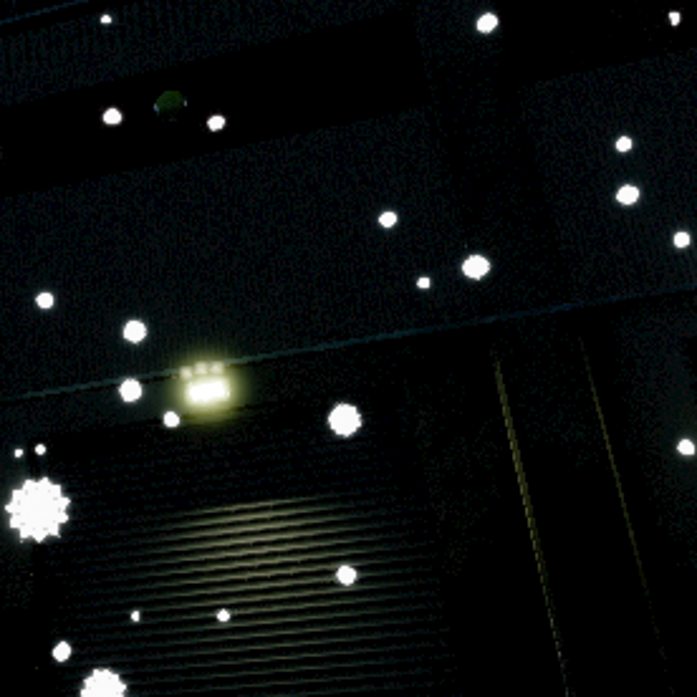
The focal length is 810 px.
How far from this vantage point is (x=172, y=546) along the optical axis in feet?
33.4

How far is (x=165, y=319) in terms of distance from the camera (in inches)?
410

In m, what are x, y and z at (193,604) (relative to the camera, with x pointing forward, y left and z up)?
(10.04, 1.99, -3.16)

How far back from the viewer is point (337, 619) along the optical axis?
32.7ft

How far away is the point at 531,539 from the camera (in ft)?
31.8

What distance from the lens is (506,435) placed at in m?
9.94

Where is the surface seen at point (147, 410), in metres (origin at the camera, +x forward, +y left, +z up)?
(10.20, 2.64, -0.79)

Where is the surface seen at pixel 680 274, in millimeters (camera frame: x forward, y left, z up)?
(10207, -3676, 904)

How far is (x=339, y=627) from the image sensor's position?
391 inches

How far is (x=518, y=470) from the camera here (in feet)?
31.8

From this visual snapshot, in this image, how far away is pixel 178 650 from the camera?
9.95 metres

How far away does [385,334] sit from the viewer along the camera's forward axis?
9.97 metres
